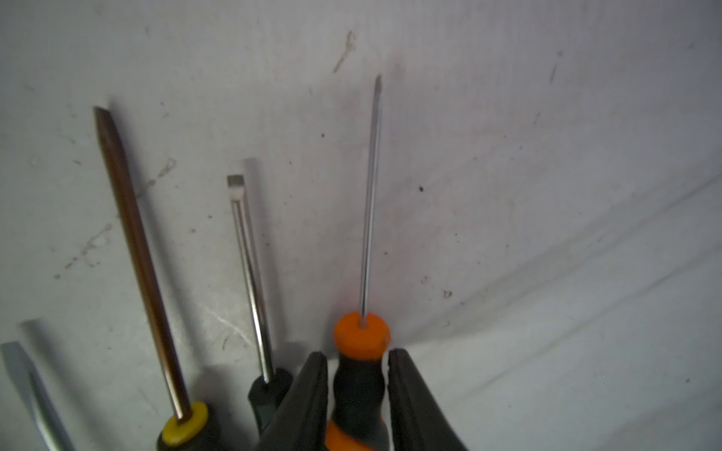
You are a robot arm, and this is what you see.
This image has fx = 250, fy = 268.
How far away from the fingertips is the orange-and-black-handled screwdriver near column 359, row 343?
Something like 1.4 cm.

